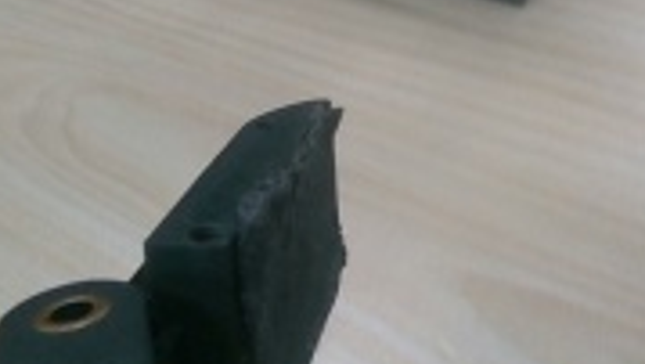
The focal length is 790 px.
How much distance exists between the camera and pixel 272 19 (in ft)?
0.986

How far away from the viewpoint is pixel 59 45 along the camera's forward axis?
0.317 m

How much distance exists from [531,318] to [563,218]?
3.3 centimetres

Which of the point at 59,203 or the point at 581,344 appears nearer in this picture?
the point at 581,344

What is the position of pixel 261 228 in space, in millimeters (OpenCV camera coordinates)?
(-5, 4, 76)

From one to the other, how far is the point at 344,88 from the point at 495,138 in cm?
6.1

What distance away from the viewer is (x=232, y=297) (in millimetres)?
73

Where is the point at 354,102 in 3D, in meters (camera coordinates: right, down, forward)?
(0.011, -0.027, 0.265)

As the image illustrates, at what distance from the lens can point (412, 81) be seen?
0.856 ft

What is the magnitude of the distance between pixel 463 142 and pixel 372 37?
0.064m

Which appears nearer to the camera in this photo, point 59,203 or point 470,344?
point 470,344

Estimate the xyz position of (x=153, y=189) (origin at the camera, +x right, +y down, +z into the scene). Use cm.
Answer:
(-4.9, 0.1, 25.3)

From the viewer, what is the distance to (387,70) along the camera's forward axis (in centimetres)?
26.7

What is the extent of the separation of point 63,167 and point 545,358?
0.537 ft

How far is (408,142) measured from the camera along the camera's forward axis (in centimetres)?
24.3

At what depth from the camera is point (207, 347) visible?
0.075 m

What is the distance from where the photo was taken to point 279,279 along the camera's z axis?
0.080 meters

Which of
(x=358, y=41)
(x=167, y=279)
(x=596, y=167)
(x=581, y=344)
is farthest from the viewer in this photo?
(x=358, y=41)

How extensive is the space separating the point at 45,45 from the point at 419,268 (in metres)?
0.184

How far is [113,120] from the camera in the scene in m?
0.279

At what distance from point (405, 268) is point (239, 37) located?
12.5 cm

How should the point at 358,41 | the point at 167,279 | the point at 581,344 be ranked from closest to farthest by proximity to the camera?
the point at 167,279 → the point at 581,344 → the point at 358,41

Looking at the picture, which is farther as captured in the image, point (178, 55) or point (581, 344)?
point (178, 55)
